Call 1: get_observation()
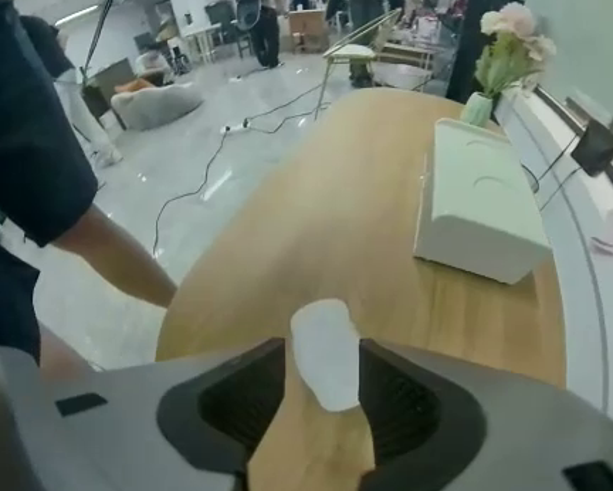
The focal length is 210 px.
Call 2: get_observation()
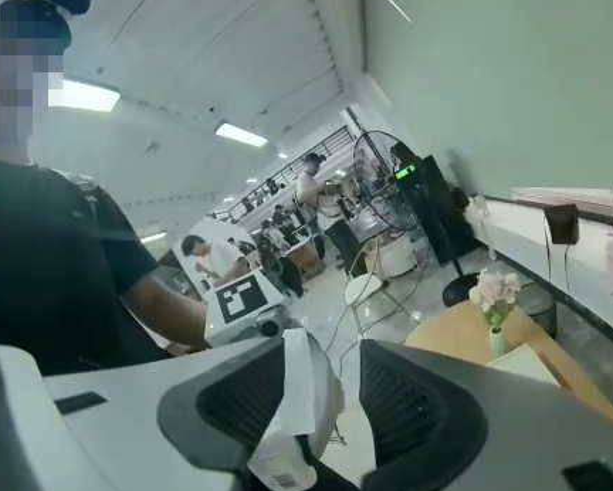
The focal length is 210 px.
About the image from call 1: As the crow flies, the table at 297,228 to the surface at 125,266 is 37.1 centimetres.
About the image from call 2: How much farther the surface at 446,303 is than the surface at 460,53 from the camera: 65.7 centimetres.
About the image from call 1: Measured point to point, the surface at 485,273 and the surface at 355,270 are 16.0 centimetres apart.
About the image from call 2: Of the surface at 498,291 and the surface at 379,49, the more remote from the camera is the surface at 379,49.
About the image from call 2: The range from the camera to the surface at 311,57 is 221.6 centimetres.
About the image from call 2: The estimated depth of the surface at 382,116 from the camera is 268.8 centimetres.
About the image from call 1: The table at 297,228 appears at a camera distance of 29.1 centimetres.
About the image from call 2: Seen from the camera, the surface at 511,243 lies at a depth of 111.6 centimetres.
